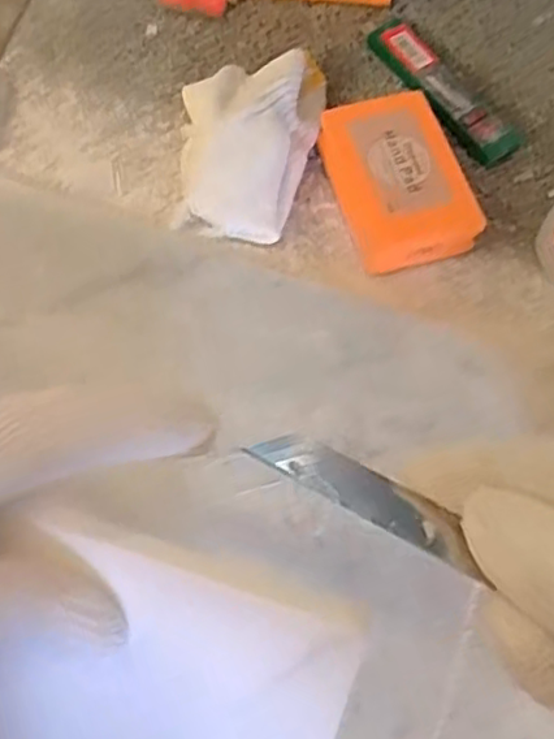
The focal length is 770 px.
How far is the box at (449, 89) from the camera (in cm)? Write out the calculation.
Edge pixels: (377, 27), (508, 159)
Actual size ≈ 11.0 cm
Apparent size = √((508 − 377)² + (159 − 27)²) = 186 px
Distance from the camera = focal length × actual size / apparent size = 770 × 11.0 / 186 = 45.5 cm
